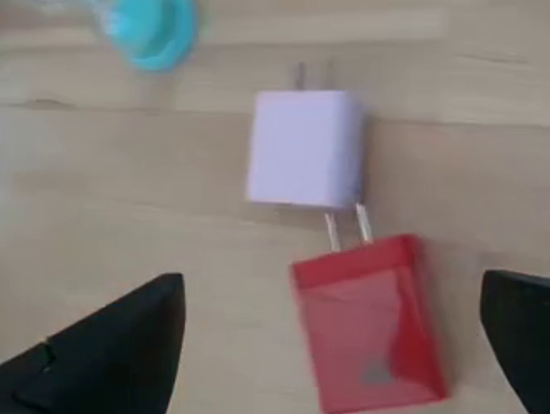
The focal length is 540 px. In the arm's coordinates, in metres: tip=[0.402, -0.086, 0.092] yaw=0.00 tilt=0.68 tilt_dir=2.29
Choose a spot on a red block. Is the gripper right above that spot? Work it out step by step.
Red block: at (374, 323)
Spot straight below the gripper: (447, 288)
Gap right in the picture ≈ -0.019 m
Gap up in the picture ≈ -0.011 m
Picture right, in the arm's axes = (cos(yaw), sin(yaw)) = (cos(0.00), sin(0.00)) = (1.000, 0.000)
Picture up, in the arm's axes = (-sin(yaw), cos(yaw)) = (0.000, 1.000)
Move = gap right · picture right + gap up · picture up = -0.019 · (1.000, 0.000) + (-0.011) · (0.000, 1.000) = (-0.019, -0.011) m
Goal = tip + move = (0.402, -0.086) + (-0.019, -0.011) = (0.383, -0.097) m
Distance to move = √((-0.019)² + (-0.011)²) = 0.022 m
Lined up (within 0.02 m)? 0.022 ≥ 0.02, so no
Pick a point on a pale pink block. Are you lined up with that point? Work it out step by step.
Pale pink block: at (309, 149)
Spot straight below the gripper: (447, 288)
Gap right in the picture ≈ -0.043 m
Gap up in the picture ≈ 0.050 m
Picture right, in the arm's axes = (cos(yaw), sin(yaw)) = (cos(0.00), sin(0.00)) = (1.000, 0.000)
Picture up, in the arm's axes = (-sin(yaw), cos(yaw)) = (0.000, 1.000)
Move = gap right · picture right + gap up · picture up = -0.043 · (1.000, 0.000) + 0.050 · (0.000, 1.000) = (-0.043, 0.050) m
Goal = tip + move = (0.402, -0.086) + (-0.043, 0.050) = (0.359, -0.036) m
Distance to move = √((-0.043)² + 0.050²) = 0.066 m
Lined up (within 0.02 m)? 0.066 ≥ 0.02, so no
